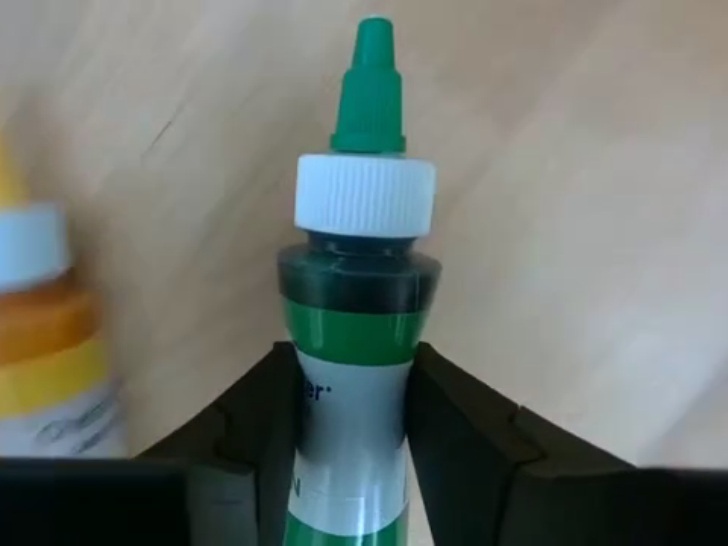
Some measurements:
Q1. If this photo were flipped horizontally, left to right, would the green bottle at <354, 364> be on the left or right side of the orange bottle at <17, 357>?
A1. left

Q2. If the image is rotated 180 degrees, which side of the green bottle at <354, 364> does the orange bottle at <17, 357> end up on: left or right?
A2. right

